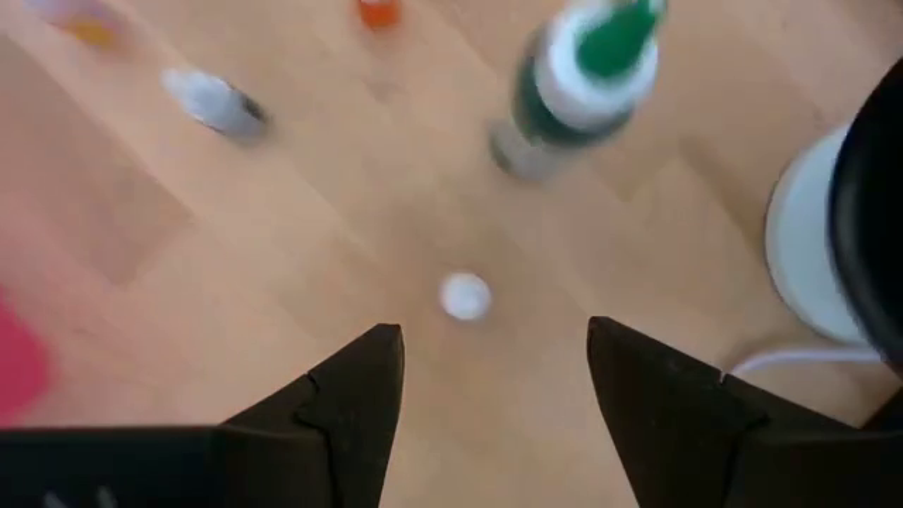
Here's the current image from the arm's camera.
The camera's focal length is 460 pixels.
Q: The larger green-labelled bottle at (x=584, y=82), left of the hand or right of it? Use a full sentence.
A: The larger green-labelled bottle at (x=584, y=82) lies to the gripper's right.
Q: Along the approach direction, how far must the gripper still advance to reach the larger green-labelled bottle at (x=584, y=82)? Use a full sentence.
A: The approach depth from the fingertips to the larger green-labelled bottle at (x=584, y=82) is about 1.6 centimeters.
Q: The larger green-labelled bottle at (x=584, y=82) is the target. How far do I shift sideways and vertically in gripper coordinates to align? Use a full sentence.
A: In the gripper's own frame, pointing the fingers straight at the larger green-labelled bottle at (x=584, y=82) calls for a shift of 2.0 centimeters right and 5.6 centimeters up.
